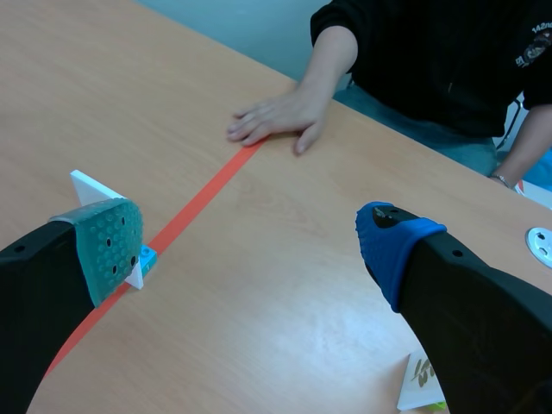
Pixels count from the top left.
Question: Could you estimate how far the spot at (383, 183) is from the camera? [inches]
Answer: roughly 20.4 inches

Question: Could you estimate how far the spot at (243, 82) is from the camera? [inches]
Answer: roughly 23.5 inches

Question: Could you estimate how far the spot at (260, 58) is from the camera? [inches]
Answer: roughly 42.2 inches

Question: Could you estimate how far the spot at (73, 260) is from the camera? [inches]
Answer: roughly 3.7 inches

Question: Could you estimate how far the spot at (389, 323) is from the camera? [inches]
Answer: roughly 15.1 inches

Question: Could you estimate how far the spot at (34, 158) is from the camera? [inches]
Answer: roughly 16.4 inches

